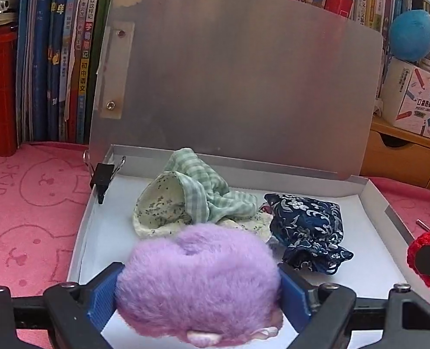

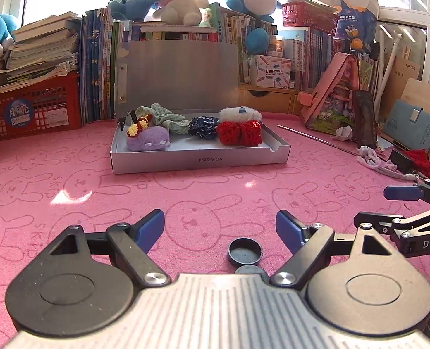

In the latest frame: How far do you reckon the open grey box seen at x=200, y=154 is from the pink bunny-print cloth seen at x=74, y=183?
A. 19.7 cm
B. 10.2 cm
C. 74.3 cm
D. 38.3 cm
A
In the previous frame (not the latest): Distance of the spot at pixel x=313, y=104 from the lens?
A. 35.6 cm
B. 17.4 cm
A
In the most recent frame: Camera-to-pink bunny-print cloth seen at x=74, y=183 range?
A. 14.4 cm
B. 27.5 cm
B
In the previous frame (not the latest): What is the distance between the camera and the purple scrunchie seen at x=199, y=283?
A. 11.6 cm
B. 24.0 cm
A
